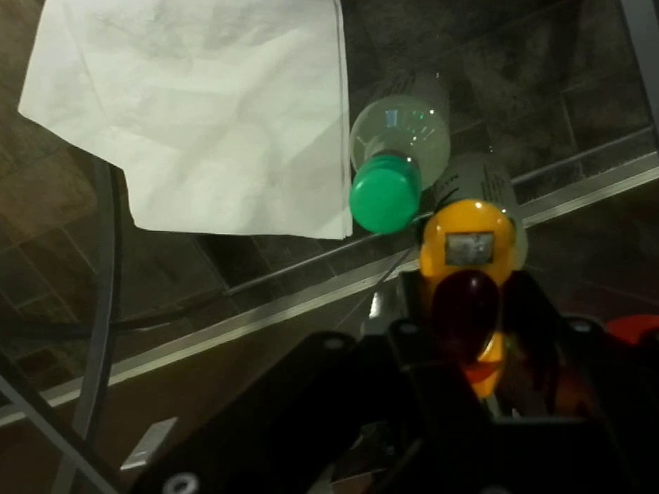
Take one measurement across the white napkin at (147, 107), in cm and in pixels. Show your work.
Real size ≈ 23.0 cm
Endpoints: (20, 101), (347, 117)
Apparent size = √((347 - 20)² + (117 - 101)²) = 327 px
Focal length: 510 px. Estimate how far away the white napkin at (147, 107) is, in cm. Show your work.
Depth = focal length · real size / apparent size = 510 · 23.0 / 327 = 35.9 cm
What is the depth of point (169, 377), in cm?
131.8
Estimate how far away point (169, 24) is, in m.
0.303
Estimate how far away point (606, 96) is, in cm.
101.5
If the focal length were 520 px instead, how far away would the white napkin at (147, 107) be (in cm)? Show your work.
Depth = focal length · real size / apparent size = 520 · 23.0 / 327 = 36.6 cm
